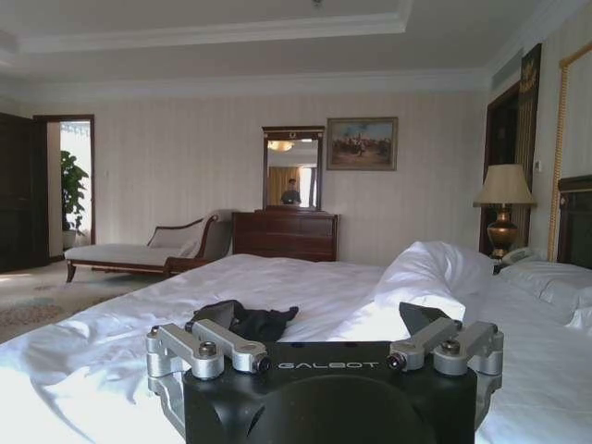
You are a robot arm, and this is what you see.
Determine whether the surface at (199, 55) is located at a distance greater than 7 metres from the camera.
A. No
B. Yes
A. No
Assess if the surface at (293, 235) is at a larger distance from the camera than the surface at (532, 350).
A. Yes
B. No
A. Yes
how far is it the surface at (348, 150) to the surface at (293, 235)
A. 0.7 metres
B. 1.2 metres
B. 1.2 metres
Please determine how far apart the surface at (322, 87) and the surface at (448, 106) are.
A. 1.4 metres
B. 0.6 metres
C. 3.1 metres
A. 1.4 metres
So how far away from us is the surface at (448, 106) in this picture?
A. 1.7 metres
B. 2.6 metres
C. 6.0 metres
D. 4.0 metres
D. 4.0 metres
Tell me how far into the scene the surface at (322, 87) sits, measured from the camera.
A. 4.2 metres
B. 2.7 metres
A. 4.2 metres
